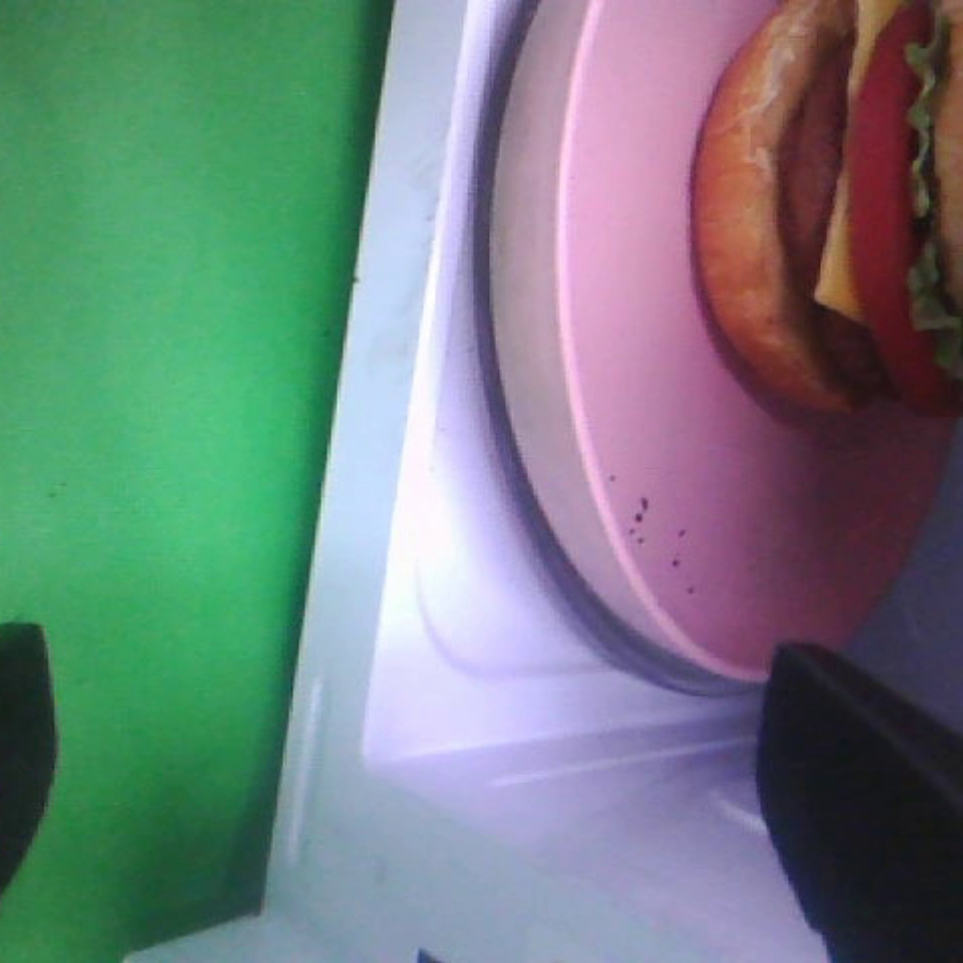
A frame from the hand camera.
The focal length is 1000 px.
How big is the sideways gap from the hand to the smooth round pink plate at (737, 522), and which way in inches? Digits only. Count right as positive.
3.6
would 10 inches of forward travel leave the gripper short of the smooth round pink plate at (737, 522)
No.
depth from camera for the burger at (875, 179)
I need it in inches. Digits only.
9.0
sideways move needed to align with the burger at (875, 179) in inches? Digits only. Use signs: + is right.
4.2
